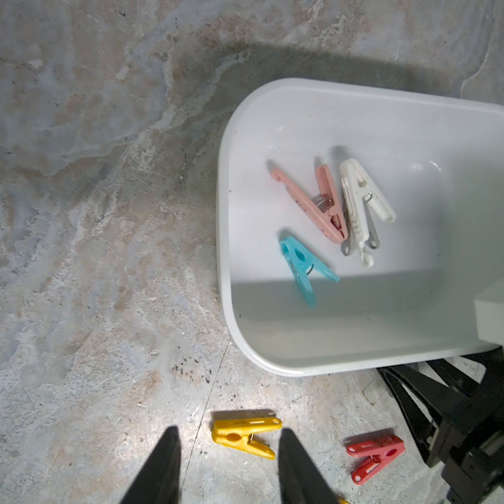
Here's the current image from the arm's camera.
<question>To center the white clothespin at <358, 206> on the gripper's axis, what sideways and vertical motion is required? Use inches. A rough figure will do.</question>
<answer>right: 4 inches, up: 1 inch</answer>
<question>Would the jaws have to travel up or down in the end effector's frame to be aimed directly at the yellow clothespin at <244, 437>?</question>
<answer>down</answer>
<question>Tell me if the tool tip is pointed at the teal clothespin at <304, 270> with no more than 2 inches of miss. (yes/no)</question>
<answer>no</answer>
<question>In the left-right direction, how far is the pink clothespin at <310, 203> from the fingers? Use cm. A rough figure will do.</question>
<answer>right: 6 centimetres</answer>
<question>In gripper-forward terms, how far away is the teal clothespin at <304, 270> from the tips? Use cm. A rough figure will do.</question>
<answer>15 centimetres</answer>
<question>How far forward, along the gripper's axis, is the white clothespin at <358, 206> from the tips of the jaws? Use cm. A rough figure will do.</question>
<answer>17 centimetres</answer>
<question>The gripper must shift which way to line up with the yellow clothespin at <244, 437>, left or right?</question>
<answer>right</answer>
